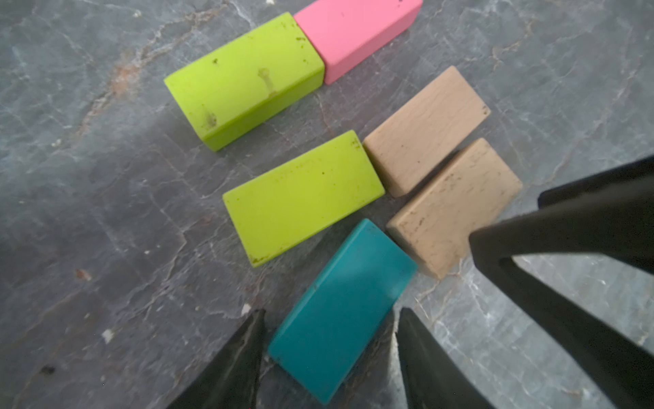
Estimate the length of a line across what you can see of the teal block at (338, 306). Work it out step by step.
Real size ≈ 3.1 cm
Opposite edges: (311, 285), (374, 334)
Size in pixels = sqrt((374 - 311)^2 + (334 - 285)^2) = 80 px
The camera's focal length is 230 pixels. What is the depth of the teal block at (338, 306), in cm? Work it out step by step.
Depth = focal length * real size / size in pixels = 230 * 3.1 / 80 = 8.9 cm
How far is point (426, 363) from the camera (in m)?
0.07
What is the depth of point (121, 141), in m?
0.10
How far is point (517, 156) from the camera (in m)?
0.12
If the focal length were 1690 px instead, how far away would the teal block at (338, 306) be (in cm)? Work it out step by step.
Depth = focal length * real size / size in pixels = 1690 * 3.1 / 80 = 65.5 cm
